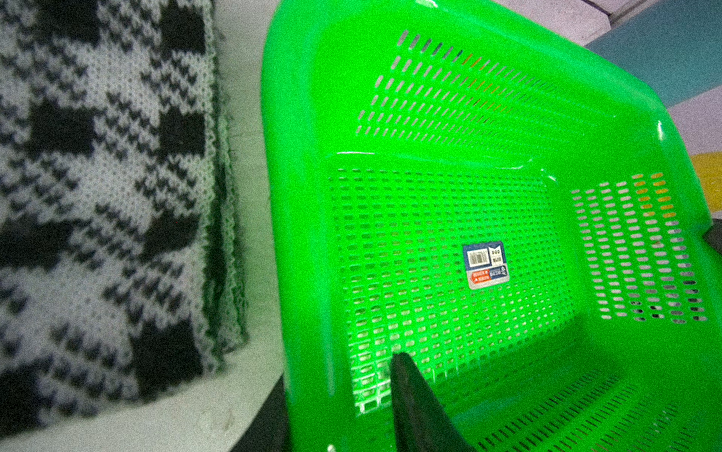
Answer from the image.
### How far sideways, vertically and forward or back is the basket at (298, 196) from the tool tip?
0.7in left, 2.4in up and 0.3in forward, gripper frame.

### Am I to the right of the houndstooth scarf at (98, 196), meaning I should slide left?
Yes.

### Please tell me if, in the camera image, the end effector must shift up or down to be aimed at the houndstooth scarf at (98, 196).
Move the hand up.

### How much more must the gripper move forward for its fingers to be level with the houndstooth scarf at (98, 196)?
Approximately 0.9in.

